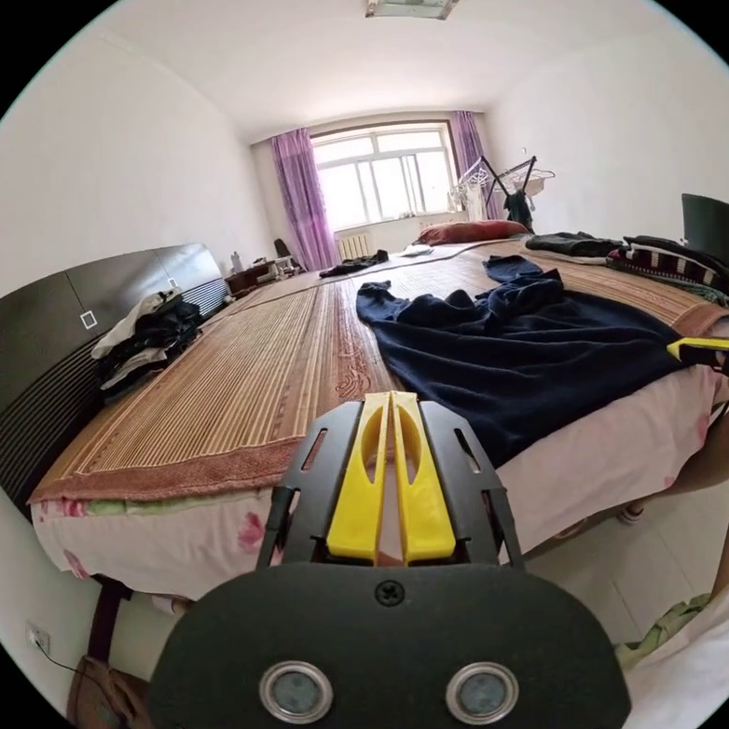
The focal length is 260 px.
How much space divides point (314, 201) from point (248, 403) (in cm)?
572.9

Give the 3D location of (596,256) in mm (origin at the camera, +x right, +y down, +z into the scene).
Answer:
(1059, -544, 882)

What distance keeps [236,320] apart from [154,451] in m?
1.08

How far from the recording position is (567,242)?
0.93 m

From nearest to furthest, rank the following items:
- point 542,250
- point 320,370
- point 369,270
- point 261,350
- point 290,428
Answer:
point 290,428 < point 320,370 < point 261,350 < point 542,250 < point 369,270

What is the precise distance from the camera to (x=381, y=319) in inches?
28.04

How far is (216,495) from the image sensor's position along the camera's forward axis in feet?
1.03

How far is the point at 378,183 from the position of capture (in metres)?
5.04

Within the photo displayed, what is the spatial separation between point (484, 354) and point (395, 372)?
15.8 cm

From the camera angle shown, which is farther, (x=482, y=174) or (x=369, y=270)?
(x=482, y=174)

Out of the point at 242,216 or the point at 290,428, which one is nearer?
the point at 290,428

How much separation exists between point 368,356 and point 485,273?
0.78m

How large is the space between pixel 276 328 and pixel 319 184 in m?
5.34

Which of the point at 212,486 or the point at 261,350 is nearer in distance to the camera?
the point at 212,486

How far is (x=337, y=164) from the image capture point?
4.84 m

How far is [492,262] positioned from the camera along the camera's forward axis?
42.80 inches

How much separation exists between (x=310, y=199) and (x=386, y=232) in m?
1.76

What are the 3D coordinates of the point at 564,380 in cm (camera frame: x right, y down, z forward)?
(29.2, 1.7, 31.6)

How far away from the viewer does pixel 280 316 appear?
114.1 centimetres

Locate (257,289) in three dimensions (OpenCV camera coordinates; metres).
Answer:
(-1.206, -0.859, 2.820)

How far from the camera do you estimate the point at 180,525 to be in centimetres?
29.8

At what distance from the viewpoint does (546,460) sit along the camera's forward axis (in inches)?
10.68

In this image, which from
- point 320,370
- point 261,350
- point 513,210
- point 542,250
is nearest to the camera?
point 320,370
